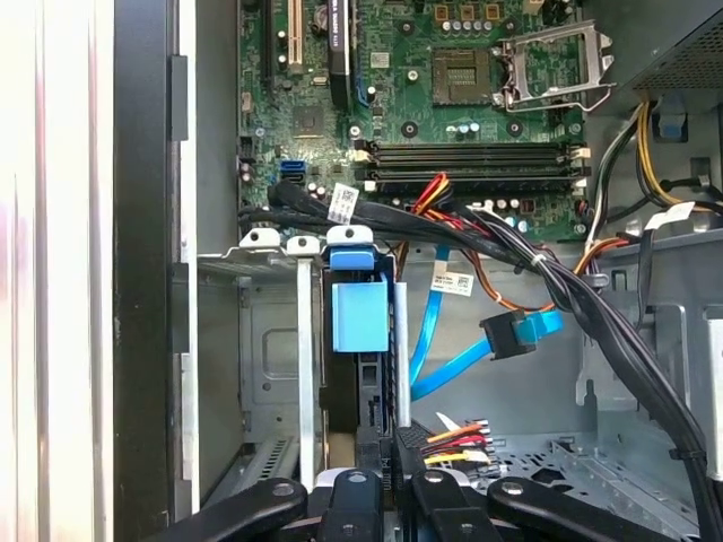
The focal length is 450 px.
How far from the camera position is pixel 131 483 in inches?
5.88

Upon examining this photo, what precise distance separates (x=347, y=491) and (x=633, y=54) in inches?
11.96

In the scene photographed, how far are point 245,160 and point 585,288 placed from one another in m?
0.23

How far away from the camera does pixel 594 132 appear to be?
1.075ft

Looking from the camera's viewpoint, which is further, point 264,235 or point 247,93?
point 247,93

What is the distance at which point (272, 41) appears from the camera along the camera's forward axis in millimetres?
312

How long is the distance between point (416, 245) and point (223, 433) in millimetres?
176

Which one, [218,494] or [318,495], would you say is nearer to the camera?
[318,495]

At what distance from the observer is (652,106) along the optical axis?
12.09 inches

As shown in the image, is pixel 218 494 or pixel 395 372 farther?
pixel 218 494

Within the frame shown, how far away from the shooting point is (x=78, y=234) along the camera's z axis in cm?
32.9

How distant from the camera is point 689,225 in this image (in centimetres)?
22.3

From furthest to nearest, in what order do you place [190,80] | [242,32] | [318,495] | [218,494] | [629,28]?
[242,32]
[629,28]
[218,494]
[190,80]
[318,495]

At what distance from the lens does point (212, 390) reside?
0.25 meters

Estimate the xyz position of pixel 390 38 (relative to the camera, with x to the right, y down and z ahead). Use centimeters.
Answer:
(2.3, -17.0, 32.0)

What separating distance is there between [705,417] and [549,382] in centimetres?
15.6

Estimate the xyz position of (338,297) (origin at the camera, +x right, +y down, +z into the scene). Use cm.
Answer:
(-0.8, 0.8, 17.0)

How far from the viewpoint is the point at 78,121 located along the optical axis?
1.091 feet

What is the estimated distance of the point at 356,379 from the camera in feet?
0.57

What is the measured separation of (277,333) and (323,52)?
20.3cm

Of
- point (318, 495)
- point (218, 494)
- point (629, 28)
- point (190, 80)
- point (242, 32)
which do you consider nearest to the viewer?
point (318, 495)

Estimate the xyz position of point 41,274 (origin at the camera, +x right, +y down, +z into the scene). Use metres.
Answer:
(-0.234, -0.001, 0.327)

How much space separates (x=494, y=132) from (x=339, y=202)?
5.76 inches
